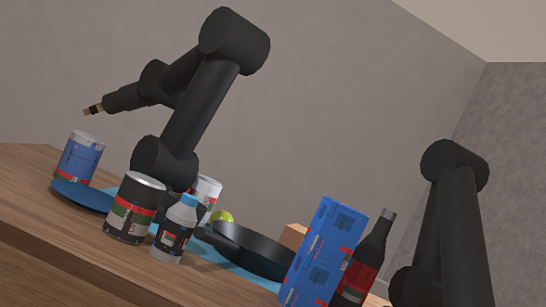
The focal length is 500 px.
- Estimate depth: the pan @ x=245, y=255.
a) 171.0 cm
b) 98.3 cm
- b) 98.3 cm
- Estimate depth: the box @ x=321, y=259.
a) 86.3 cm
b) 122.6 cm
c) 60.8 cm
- a) 86.3 cm
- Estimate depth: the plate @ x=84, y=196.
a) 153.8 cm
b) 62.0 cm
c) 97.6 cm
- c) 97.6 cm
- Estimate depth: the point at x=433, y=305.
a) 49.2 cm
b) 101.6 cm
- b) 101.6 cm
